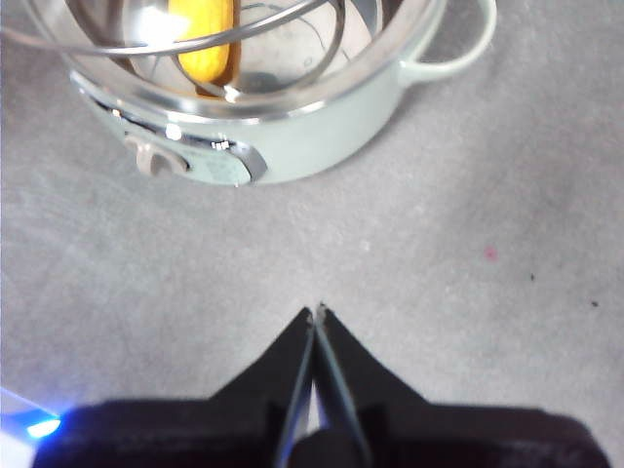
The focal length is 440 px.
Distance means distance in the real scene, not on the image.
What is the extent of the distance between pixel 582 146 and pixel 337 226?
8.41 inches

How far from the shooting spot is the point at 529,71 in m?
0.37

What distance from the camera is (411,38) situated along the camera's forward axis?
0.777 feet

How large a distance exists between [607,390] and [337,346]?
337 millimetres

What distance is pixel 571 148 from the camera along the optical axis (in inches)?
14.37

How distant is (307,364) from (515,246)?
299 millimetres

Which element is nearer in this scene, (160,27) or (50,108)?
(160,27)

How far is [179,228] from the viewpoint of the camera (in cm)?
35.1

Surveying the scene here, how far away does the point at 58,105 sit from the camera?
36.1 cm

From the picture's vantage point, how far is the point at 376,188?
0.36 meters

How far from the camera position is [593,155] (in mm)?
365

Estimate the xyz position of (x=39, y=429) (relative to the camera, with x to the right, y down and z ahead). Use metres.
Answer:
(-0.212, 0.149, 0.332)

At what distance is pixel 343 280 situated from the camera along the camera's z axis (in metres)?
0.35

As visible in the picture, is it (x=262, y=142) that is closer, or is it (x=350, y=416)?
(x=350, y=416)

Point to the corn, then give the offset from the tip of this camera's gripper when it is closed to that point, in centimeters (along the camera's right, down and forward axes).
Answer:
(204, 64), offset (-7.3, -13.3, 14.7)

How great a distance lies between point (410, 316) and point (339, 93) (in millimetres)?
190

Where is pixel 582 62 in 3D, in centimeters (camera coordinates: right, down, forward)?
(22.4, -14.5, 37.6)

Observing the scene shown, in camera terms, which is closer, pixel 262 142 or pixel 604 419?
pixel 262 142
